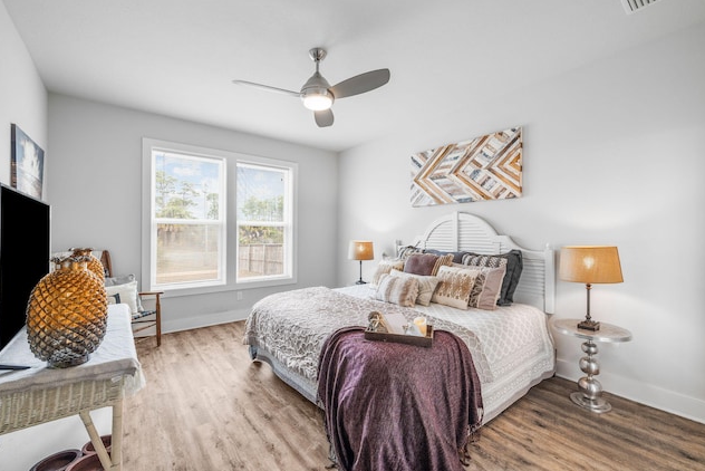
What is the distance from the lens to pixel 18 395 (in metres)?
0.92

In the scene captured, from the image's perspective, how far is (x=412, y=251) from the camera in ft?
12.4

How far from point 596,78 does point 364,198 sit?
3043mm

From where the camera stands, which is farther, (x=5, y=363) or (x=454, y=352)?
(x=454, y=352)

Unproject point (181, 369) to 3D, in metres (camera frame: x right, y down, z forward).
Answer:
(-1.55, 1.21, 2.96)

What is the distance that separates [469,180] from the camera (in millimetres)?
3558

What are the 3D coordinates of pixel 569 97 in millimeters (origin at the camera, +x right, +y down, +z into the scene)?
(1890, -1199, 2858)

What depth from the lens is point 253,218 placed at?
4777 millimetres

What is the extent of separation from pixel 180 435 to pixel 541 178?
11.4 ft

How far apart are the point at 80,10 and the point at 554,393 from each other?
4302 millimetres

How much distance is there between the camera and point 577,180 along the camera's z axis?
2822mm

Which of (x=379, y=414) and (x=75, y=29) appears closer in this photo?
(x=379, y=414)

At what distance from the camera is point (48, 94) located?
3.28 metres

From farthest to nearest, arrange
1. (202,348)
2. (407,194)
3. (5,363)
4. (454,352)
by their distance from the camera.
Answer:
1. (407,194)
2. (202,348)
3. (454,352)
4. (5,363)

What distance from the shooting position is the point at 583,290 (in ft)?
9.08

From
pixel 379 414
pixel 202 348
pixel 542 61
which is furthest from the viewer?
pixel 202 348

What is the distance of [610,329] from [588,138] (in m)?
1.54

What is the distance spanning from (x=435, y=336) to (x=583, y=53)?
98.4 inches

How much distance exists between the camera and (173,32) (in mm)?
2303

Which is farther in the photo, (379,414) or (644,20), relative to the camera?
(644,20)

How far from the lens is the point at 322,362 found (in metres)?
1.96

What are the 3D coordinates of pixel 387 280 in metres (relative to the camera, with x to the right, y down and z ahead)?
(0.33, 0.42, 3.07)

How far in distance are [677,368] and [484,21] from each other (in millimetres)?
2771
